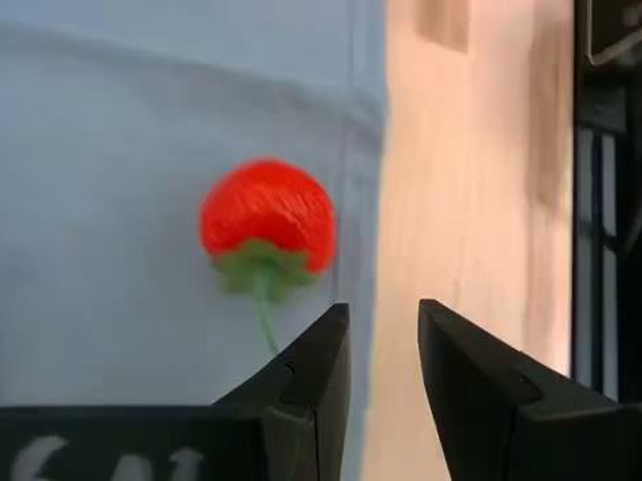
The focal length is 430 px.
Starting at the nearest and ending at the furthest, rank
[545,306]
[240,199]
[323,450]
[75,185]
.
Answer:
[323,450]
[240,199]
[75,185]
[545,306]

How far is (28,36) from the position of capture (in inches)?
5.67

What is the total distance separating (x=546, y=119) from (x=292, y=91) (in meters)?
0.113

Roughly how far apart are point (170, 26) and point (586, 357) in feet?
0.653

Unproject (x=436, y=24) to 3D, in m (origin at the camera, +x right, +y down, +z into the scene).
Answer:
(0.049, -0.092, 0.183)

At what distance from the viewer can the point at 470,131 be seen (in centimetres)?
17.5

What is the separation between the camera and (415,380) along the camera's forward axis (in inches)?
5.84

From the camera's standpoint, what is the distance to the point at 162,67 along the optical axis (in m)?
0.150

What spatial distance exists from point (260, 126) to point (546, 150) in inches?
4.80

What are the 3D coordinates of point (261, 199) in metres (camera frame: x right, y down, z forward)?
(-0.016, -0.011, 0.115)

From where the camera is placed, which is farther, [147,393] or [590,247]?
[590,247]

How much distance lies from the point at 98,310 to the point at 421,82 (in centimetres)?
14.4

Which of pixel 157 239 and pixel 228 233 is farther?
pixel 157 239

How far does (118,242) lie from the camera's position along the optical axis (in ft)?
0.448

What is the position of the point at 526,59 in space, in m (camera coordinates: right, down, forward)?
(0.092, -0.081, 0.190)

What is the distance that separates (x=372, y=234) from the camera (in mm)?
155

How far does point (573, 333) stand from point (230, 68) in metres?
0.165

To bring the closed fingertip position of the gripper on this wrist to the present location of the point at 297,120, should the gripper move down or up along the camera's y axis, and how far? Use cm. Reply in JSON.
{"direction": "up", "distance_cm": 6.3}

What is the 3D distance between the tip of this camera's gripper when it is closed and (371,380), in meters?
0.045

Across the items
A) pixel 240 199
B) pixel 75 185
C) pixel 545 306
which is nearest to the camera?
pixel 240 199

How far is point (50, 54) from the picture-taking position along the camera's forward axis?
5.68 inches

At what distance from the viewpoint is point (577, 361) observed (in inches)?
6.42

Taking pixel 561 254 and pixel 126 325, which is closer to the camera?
pixel 126 325

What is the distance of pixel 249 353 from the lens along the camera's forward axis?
13.8cm

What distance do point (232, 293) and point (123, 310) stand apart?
3.2 cm

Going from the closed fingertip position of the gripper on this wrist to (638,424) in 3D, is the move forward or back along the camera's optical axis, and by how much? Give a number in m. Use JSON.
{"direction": "back", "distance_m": 0.074}

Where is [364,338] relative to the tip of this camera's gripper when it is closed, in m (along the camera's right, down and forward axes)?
(-0.001, 0.013, 0.038)
